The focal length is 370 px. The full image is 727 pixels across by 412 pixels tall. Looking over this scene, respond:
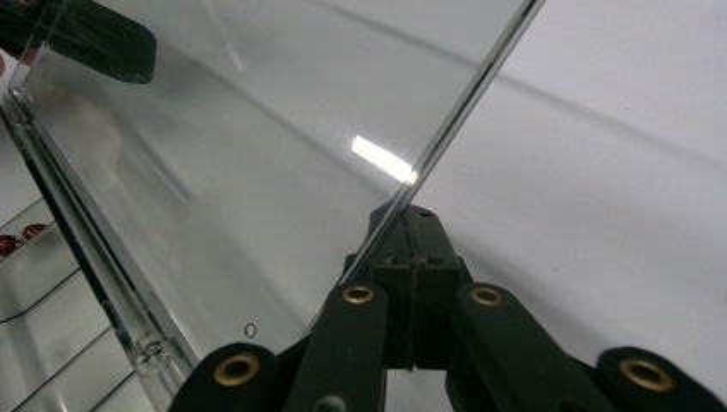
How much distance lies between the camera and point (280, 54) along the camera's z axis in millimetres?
214

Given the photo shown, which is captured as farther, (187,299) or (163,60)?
(163,60)

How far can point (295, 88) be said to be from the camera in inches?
7.66

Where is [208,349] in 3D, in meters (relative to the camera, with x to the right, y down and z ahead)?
(-0.054, 0.050, 0.129)

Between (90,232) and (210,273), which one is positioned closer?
(90,232)

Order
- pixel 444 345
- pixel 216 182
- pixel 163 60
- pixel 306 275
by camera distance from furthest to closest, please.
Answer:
1. pixel 163 60
2. pixel 216 182
3. pixel 306 275
4. pixel 444 345

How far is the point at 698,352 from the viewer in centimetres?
10.2

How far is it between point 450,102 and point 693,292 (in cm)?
11.0

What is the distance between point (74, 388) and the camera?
0.433 ft

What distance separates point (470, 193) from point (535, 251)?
0.031 meters

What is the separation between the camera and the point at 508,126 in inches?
6.10

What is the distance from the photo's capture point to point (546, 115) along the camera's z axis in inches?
6.05

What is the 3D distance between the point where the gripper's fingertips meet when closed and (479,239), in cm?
3.8

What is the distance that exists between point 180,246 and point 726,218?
0.643 ft

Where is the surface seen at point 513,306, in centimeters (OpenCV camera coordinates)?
(2.6, 1.7, 6.4)

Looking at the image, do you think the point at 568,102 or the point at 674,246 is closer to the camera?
the point at 674,246

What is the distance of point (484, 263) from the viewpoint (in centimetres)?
12.7

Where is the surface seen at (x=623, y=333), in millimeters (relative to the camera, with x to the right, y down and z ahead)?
(76, 37, 108)

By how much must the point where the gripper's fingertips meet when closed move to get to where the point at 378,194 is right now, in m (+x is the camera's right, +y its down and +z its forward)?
(-0.003, -0.011, 0.037)

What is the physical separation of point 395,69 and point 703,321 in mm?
153

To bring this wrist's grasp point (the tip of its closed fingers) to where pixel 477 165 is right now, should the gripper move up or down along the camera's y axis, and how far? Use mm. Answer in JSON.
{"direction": "up", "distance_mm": 22}

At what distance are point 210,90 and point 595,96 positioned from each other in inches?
7.53

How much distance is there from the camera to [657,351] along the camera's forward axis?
10.4 cm

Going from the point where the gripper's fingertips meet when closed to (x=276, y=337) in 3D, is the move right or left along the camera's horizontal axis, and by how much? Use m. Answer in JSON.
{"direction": "left", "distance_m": 0.037}

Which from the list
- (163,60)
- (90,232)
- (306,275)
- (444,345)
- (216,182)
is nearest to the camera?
(444,345)

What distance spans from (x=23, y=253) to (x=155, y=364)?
0.504 feet

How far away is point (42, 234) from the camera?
0.174 meters
